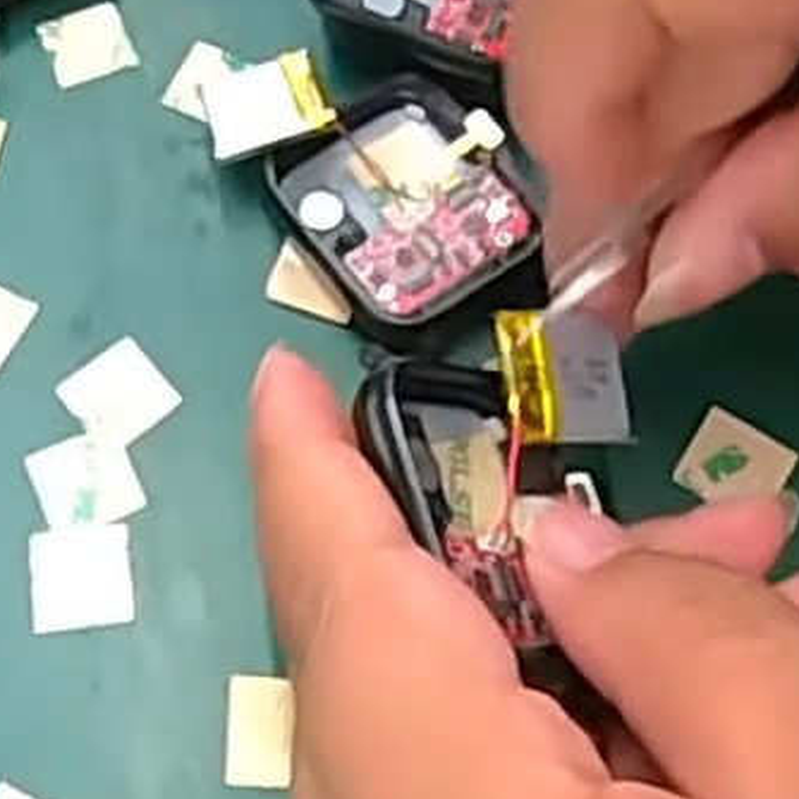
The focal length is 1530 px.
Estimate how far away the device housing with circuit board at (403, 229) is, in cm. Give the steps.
Opposite edges: (359, 99), (492, 298)
True size ≈ 4.1 cm
Apparent size = √((492 − 359)² + (298 − 99)²) = 239 px
Distance from the camera = focal length × true size / apparent size = 1530 × 4.1 / 239 = 26.2 cm
